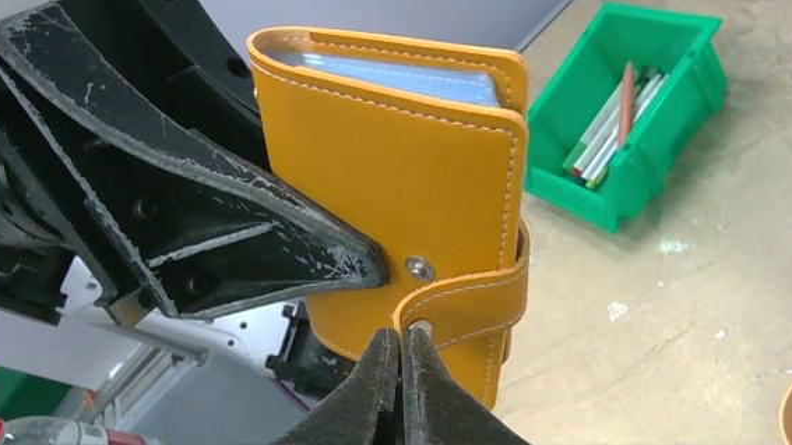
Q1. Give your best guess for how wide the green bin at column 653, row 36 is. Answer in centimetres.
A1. 13.0 centimetres

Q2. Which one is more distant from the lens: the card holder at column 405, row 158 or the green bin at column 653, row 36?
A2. the green bin

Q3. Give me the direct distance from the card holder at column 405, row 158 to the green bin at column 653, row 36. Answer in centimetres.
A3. 48.0 centimetres

